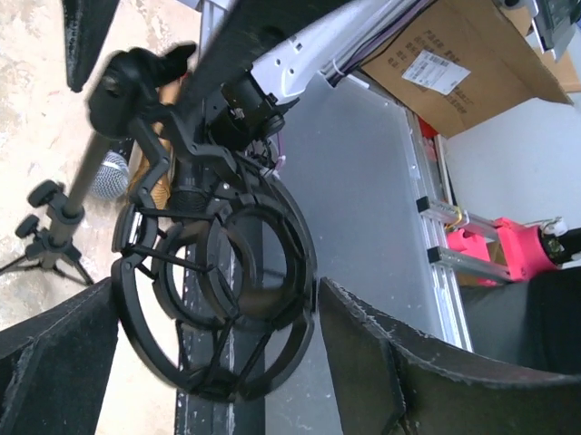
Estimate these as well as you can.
To bring the tool in line with the tripod stand seen at column 137, row 72, nudge it left.
To be in line with the microphone seen at column 111, row 183, the fingertips should slide 13.5 centimeters left.
The approach depth from the fingertips to the microphone seen at column 111, row 183 is about 23.8 centimeters.
Measured along the approach axis, the fingertips are short of the tripod stand seen at column 137, row 72 by 5.5 centimeters.
